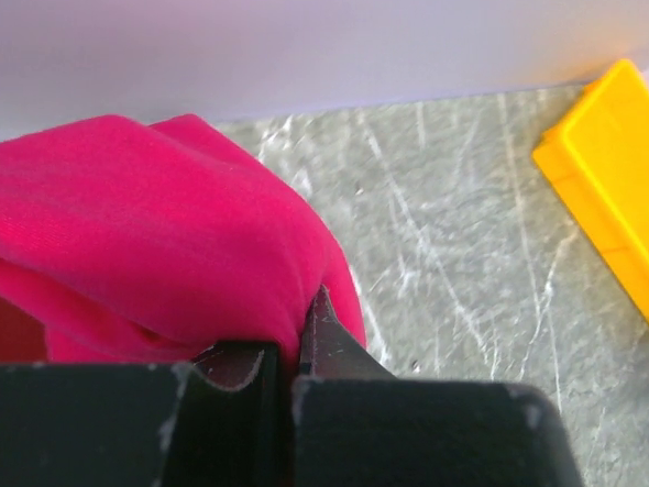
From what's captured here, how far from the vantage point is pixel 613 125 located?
2.271 feet

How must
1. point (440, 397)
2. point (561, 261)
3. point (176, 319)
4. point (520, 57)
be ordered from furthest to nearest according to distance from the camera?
point (561, 261) > point (520, 57) > point (176, 319) > point (440, 397)

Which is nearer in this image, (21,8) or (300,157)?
(21,8)

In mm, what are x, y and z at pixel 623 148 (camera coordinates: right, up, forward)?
(481, 153, 693)

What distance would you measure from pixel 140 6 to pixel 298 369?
0.840 ft

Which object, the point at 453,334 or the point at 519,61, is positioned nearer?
the point at 453,334

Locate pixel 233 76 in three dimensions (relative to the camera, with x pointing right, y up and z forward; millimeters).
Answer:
(-75, 139, 355)

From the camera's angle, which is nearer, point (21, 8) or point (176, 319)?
point (176, 319)

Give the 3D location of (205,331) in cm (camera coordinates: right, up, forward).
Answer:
(-2.7, -2.0, 9.8)

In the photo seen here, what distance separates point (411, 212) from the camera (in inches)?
19.14

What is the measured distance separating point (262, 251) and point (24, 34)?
0.781ft

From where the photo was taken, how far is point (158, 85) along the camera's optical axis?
33.2cm

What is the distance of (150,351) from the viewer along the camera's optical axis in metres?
0.108

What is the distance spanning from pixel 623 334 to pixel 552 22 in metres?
0.429

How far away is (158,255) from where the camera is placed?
0.098m

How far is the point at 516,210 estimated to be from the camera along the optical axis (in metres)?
0.560

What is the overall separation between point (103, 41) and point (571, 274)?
1.938 ft

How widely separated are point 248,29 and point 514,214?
41.0 centimetres

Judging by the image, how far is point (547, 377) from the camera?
1.713 feet

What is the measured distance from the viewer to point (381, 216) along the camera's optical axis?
1.534 ft

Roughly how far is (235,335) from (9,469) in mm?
65

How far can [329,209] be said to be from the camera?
0.441 meters

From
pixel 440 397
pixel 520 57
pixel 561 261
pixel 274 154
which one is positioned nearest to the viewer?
pixel 440 397
